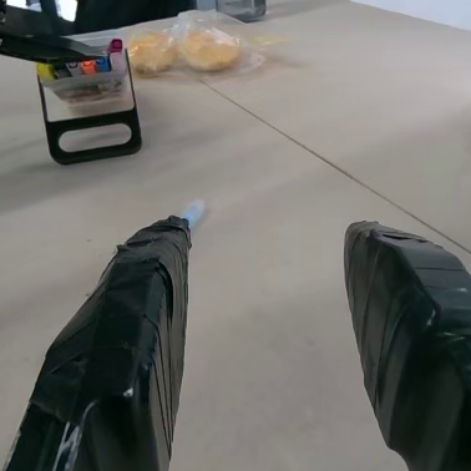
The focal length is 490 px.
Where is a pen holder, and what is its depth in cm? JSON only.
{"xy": [99, 100], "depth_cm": 39.6}
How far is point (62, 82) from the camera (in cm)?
37.8
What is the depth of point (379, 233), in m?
0.085
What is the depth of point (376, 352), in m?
0.078
